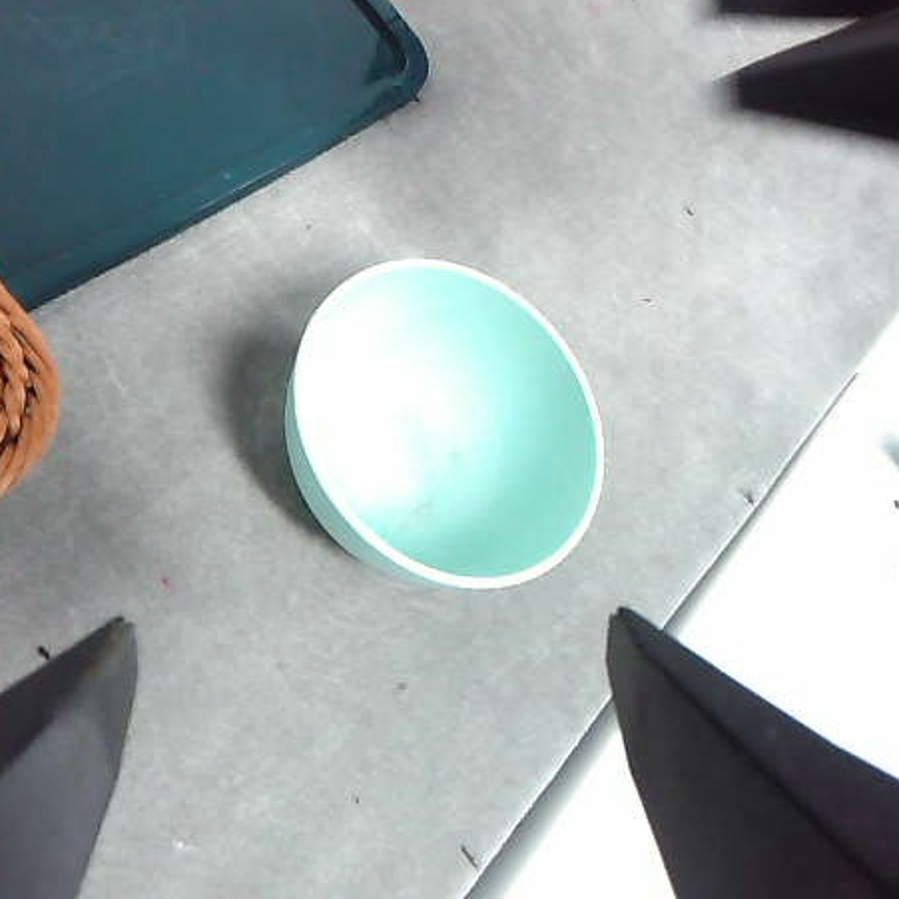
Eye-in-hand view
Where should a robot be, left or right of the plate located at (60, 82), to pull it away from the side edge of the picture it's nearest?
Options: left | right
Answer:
right
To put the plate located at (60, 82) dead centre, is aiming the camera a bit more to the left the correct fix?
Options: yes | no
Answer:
yes
